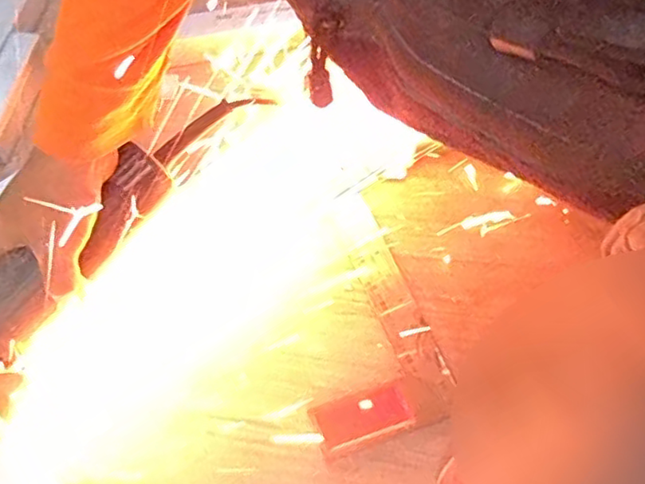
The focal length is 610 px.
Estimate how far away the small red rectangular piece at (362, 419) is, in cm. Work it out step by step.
Opposite edges: (320, 446), (414, 409)
True span ≈ 8.0 cm
Span in the image = √((414 − 320)² + (446 − 409)²) = 101 px
Depth = focal length × true span ÷ span in the image = 610 × 8.0 ÷ 101 = 48.3 cm
